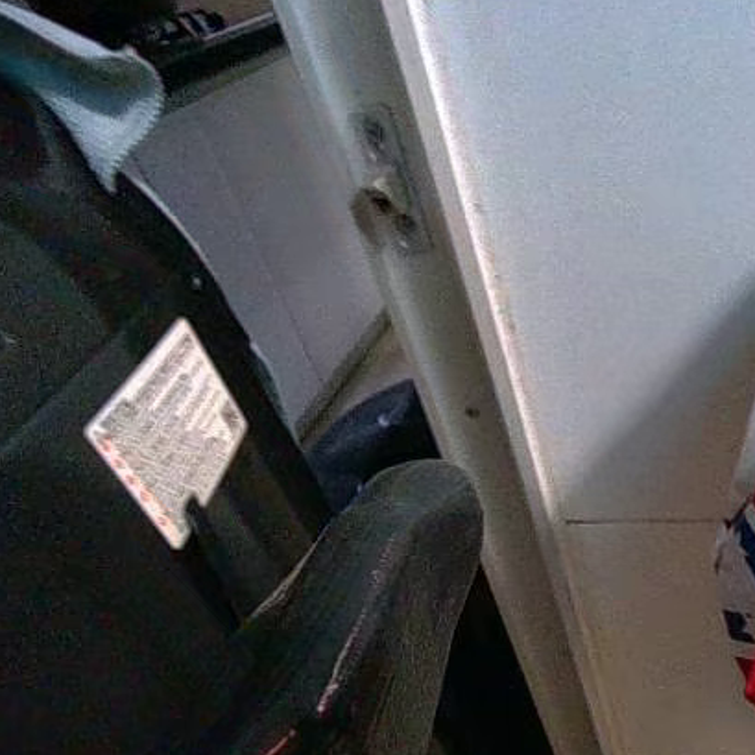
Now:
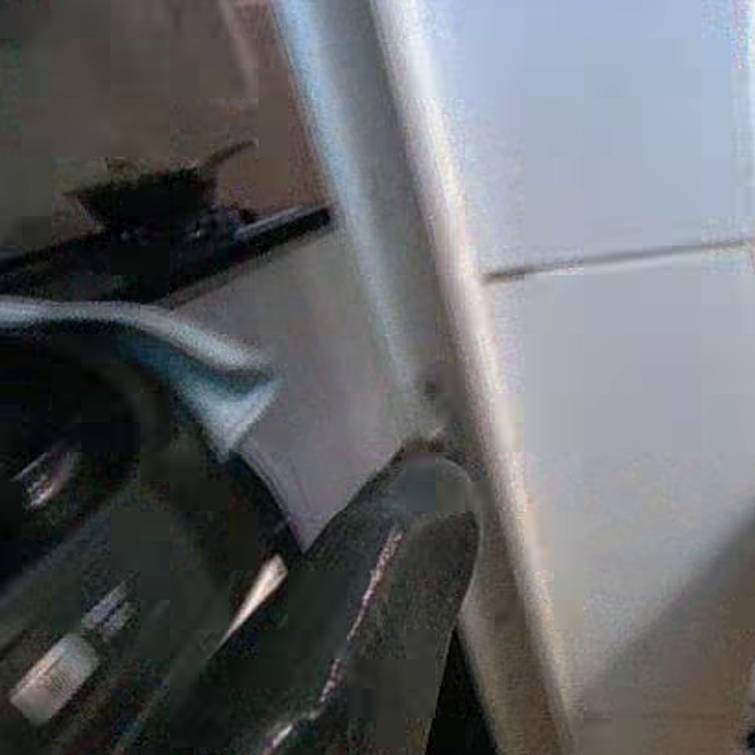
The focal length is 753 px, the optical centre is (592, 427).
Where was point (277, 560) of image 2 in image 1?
[190, 323]
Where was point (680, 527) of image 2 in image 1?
[668, 304]
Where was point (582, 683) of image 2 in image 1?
[564, 485]
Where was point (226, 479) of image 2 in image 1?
[115, 215]
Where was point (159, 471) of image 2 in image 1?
[13, 187]
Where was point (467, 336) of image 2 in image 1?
[408, 56]
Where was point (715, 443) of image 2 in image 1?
[708, 198]
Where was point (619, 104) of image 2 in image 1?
out of view
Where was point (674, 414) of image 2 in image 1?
[661, 160]
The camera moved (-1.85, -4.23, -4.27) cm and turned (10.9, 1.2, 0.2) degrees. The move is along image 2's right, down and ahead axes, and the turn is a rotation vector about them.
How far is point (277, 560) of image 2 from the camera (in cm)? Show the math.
Same point in image 1: (190, 323)
Lens distortion: small
With the camera's turn undone = (190, 323) rotated by (-10.9, -1.2, -0.2) degrees = (173, 468)
Shift in x = 173 - 277 = -104 px
Pixels from centre = 173 - 592 = -419 px
Depth = (focal length * move right - pixels from centre * move ahead) / shift = (753 * (-1.85) - (-419) * (-4.27)) / (-104) = (-1393.05 - 1789.13) / (-104) = -3182.18 / (-104) = 30.6 cm
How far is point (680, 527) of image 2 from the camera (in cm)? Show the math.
Same point in image 1: (668, 304)
Lens distortion: small
With the camera's turn undone = (668, 304) rotated by (-10.9, -1.2, -0.2) degrees = (651, 448)
Shift in y = 448 - 527 = -79 px
Pixels from centre = 448 - 427 = 21 px
Depth = (focal length * move down - pixels from centre * move ahead) / shift = (753 * (-4.23) - 21 * (-4.27)) / (-79) = (-3185.19 - (-89.67)) / (-79) = -3095.52 / (-79) = 39.2 cm
